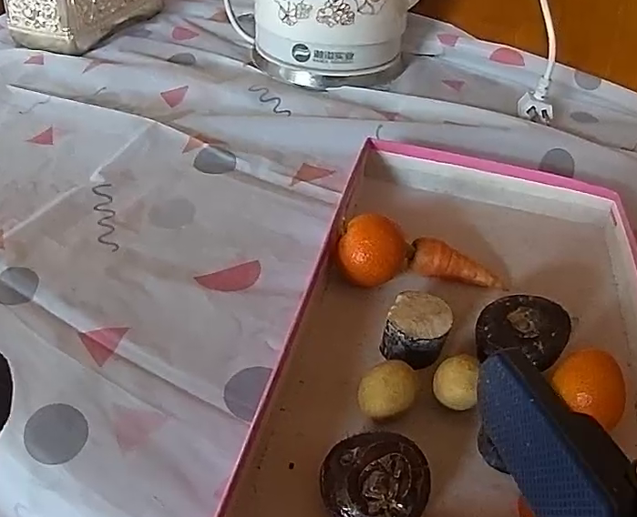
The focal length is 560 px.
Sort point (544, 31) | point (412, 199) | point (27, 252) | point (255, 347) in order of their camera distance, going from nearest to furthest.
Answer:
point (255, 347)
point (27, 252)
point (412, 199)
point (544, 31)

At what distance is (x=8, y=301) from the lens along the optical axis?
10.81 inches

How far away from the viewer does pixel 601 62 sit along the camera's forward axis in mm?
520

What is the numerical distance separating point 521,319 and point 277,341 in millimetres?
122

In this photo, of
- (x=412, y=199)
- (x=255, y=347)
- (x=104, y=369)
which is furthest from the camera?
(x=412, y=199)

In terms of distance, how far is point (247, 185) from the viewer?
0.378m

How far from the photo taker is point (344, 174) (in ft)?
1.300

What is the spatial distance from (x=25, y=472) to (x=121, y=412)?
53mm

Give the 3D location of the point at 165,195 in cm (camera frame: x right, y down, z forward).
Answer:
(-10.2, -4.1, 36.2)

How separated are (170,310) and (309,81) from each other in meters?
0.296

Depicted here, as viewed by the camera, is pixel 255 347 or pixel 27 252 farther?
pixel 27 252

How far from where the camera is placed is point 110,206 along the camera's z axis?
0.350 meters

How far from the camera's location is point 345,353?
275mm

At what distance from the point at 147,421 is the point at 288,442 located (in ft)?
0.207

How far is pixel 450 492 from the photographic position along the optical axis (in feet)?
0.731

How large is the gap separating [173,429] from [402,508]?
10.5cm

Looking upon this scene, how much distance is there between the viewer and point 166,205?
13.99 inches

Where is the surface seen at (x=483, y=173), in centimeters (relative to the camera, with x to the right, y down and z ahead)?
(11.4, -5.6, 37.1)

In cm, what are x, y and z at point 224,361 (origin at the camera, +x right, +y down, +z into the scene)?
(-4.4, 5.1, 26.6)

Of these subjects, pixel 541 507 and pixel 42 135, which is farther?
pixel 42 135

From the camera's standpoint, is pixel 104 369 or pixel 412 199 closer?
pixel 104 369

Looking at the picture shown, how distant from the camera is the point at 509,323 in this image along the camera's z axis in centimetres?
26.6

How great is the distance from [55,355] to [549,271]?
0.940ft
